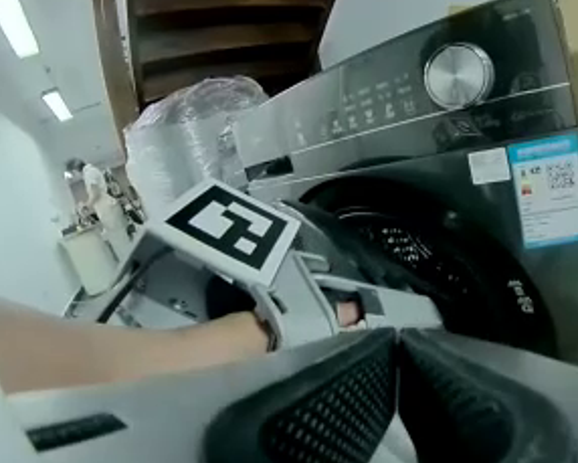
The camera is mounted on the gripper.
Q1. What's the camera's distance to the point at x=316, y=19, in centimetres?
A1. 183.9cm

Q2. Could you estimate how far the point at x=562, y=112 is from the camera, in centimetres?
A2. 17.6cm

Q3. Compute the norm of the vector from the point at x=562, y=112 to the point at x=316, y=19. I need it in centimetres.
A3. 214.9cm

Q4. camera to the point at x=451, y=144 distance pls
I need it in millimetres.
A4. 266mm

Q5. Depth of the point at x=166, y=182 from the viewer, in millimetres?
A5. 1094mm

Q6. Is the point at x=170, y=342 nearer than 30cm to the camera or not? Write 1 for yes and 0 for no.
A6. 1

